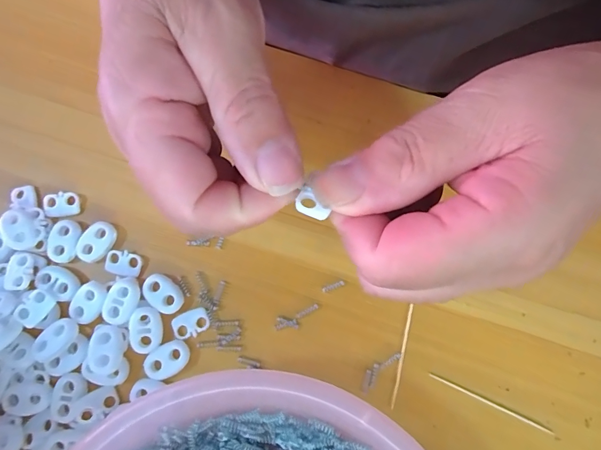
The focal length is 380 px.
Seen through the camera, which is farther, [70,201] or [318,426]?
[70,201]

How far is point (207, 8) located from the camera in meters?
0.11

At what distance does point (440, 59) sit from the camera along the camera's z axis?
0.20 metres

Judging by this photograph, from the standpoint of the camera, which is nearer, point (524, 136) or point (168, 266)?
point (524, 136)

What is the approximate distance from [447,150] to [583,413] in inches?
6.42

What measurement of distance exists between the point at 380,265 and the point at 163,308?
12.3 cm

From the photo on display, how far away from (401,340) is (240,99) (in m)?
0.14

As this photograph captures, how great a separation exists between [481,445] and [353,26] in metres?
0.21

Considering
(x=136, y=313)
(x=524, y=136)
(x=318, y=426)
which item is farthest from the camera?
(x=136, y=313)

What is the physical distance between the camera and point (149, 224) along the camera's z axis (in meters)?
0.20

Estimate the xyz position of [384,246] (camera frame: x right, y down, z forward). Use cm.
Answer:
(2.5, 0.6, 11.3)

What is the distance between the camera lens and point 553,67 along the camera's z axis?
110 mm

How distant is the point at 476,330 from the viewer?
19.3cm

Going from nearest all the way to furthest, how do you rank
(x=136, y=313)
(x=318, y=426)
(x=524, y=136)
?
(x=524, y=136)
(x=318, y=426)
(x=136, y=313)

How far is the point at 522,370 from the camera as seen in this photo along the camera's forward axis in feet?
0.62

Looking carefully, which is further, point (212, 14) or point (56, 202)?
point (56, 202)

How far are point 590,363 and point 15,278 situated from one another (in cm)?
28.6

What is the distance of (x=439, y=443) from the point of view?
184 mm

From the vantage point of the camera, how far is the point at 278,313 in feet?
0.64

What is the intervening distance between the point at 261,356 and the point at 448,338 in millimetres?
94

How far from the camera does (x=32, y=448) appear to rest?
0.18 m

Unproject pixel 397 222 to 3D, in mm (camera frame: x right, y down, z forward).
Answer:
(29, -1, 116)

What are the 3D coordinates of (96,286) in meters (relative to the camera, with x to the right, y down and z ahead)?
(-0.101, 0.031, 0.190)
